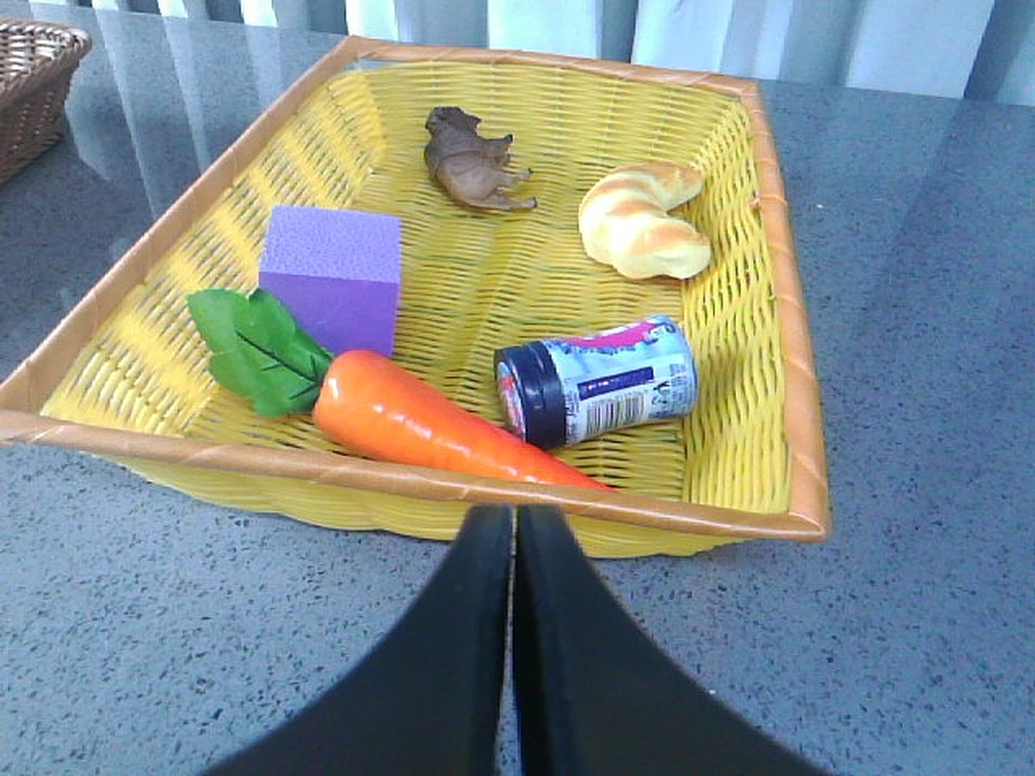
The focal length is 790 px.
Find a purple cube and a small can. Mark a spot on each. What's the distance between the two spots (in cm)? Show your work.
Purple cube: pixel (332, 262), depth ≈ 35.4 cm
Small can: pixel (573, 388), depth ≈ 33.0 cm
Gap in the image plane ≈ 11.9 cm
Depth gap = 35.4 - 33.0 = 2.4 cm
Total distance = sqrt(gap in the image plane^2 + depth gap^2) = sqrt(11.9^2 + 2.4^2) = 12.1 cm
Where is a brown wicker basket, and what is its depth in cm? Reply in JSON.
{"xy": [41, 52], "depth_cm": 56.3}
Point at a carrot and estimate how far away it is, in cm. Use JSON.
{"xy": [375, 408], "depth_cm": 32.4}
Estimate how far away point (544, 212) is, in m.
0.516
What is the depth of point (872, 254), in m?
0.503
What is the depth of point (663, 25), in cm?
68.0
